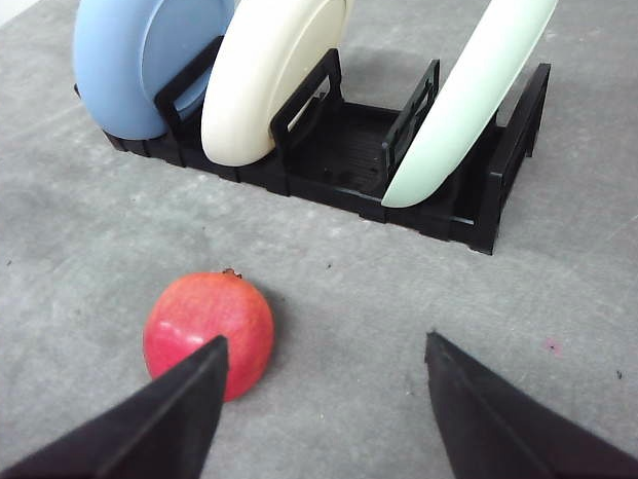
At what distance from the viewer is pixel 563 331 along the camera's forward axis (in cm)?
28.7

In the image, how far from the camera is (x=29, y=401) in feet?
1.097

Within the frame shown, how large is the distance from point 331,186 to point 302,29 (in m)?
0.120

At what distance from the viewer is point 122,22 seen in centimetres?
34.4

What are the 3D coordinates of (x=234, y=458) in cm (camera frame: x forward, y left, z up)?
(28.1, 5.0, -13.2)

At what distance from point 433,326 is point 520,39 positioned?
0.176 meters

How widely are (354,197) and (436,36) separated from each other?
0.863 ft

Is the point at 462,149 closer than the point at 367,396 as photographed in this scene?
Yes

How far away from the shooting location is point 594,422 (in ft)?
0.830

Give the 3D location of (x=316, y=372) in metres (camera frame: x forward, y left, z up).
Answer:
(0.304, 0.001, -0.087)

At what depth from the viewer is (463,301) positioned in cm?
31.3

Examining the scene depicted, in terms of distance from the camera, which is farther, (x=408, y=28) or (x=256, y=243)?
(x=408, y=28)

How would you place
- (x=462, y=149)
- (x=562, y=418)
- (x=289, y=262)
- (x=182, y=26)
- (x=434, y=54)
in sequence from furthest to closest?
(x=434, y=54)
(x=182, y=26)
(x=289, y=262)
(x=462, y=149)
(x=562, y=418)

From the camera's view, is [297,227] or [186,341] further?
[297,227]

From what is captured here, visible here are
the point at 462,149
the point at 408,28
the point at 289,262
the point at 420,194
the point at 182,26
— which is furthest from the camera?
the point at 408,28

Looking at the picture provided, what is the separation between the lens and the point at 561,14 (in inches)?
19.41

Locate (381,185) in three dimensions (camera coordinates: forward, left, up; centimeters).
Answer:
(36.5, -4.9, 4.3)

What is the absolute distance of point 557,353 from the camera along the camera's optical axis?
28.0cm

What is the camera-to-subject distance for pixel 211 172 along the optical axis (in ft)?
1.464

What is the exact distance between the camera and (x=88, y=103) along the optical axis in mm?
381

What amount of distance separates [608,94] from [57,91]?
630 millimetres

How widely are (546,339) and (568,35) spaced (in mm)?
344

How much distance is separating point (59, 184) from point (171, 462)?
472mm
